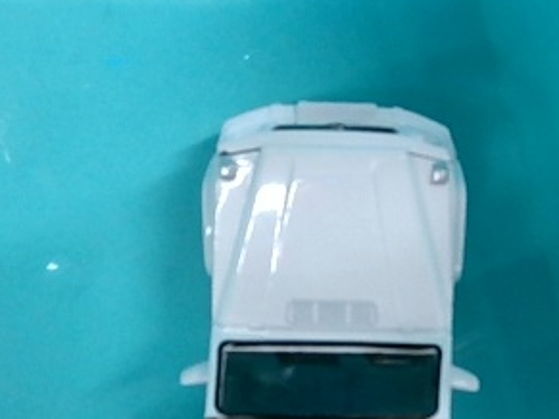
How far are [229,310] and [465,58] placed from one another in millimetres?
86

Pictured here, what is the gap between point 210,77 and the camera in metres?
0.167

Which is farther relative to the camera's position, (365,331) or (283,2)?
(283,2)

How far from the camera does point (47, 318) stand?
0.563 ft

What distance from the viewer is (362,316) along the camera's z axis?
132 millimetres

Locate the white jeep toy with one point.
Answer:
(333,379)

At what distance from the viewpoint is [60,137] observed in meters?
0.164

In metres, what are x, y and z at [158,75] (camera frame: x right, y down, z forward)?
(-0.025, -0.028, 0.165)

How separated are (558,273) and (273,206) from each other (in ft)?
0.293

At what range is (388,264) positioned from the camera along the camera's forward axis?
133mm

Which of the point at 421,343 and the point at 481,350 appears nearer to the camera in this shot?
the point at 421,343

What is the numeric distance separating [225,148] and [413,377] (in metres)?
0.053

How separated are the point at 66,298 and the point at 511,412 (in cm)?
12.0

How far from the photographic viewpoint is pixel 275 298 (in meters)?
0.132

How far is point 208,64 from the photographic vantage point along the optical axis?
0.545ft

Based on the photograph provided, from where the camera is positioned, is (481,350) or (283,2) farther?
(481,350)

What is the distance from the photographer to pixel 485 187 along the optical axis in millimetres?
182

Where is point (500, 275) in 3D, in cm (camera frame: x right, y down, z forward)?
(5.8, 1.7, 18.8)
